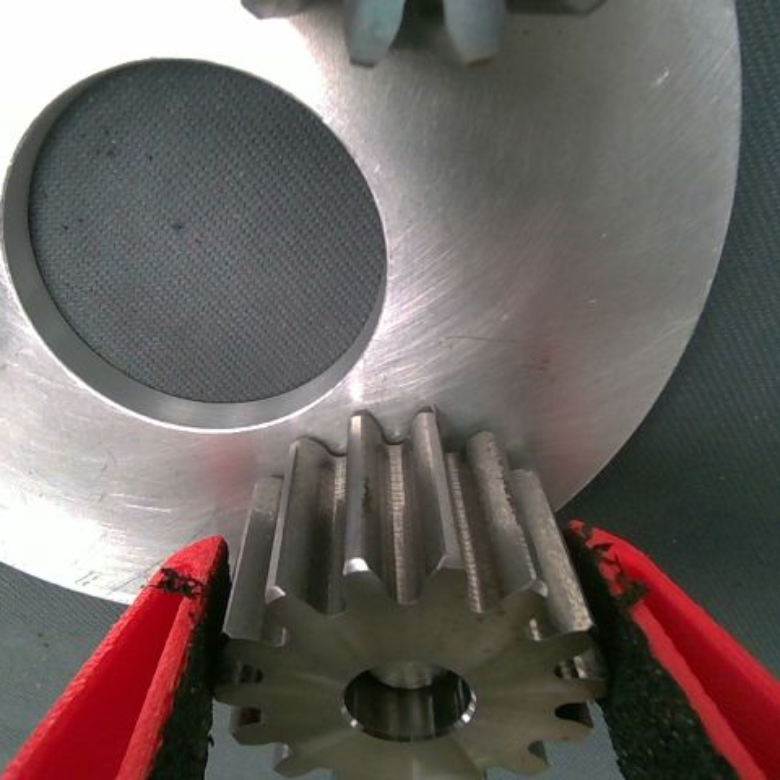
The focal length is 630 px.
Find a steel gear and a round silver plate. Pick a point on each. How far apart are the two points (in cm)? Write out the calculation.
Steel gear: at (408, 621), depth ~ 7.2 cm
Round silver plate: at (553, 182), depth ~ 7.4 cm
Difference in the image plane ~ 5.4 cm
Depth difference = 7.4 - 7.2 = 0.2 cm
Total distance = sqrt(difference in the image plane**2 + depth difference**2) = sqrt(5.4**2 + 0.2**2) = 5.4 cm
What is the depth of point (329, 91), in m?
0.070
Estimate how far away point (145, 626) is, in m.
0.073
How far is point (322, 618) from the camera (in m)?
0.072
